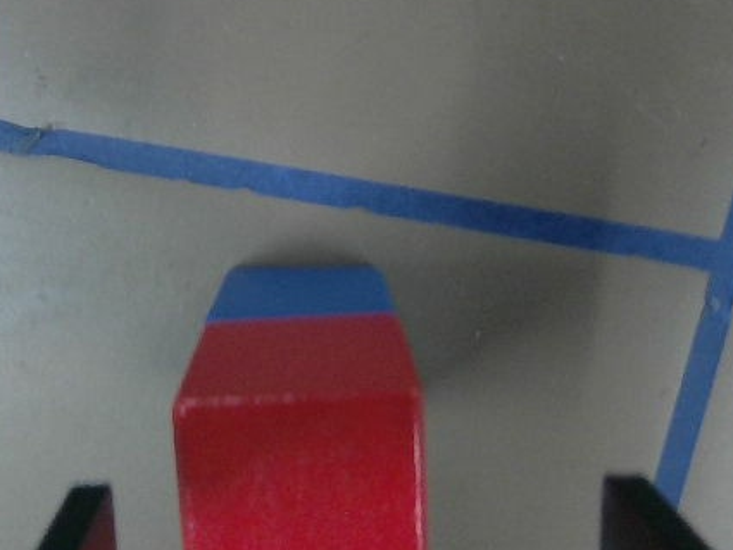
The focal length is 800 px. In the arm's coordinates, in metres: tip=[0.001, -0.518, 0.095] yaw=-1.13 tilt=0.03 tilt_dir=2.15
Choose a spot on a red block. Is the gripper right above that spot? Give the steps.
Red block: pixel (299, 414)
Spot straight below the gripper: (352, 497)
Error right in the image ~ -0.010 m
Error up in the image ~ 0.019 m
Image right, in the arm's axes = (cos(yaw), sin(yaw)) = (cos(-1.13), sin(-1.13)) = (0.427, -0.904)
Image up, in the arm's axes = (-sin(yaw), cos(yaw)) = (0.904, 0.427)
Move = error right * image right + error up * image up = -0.010 * (0.427, -0.904) + 0.019 * (0.904, 0.427) = (0.013, 0.017) m
Goal = tip + move = (0.001, -0.518) + (0.013, 0.017) = (0.014, -0.501) m
Length of the move = sqrt(0.013**2 + 0.017**2) = 0.021 m
Lined up (within 0.02 m)? 0.021 >= 0.02, so no
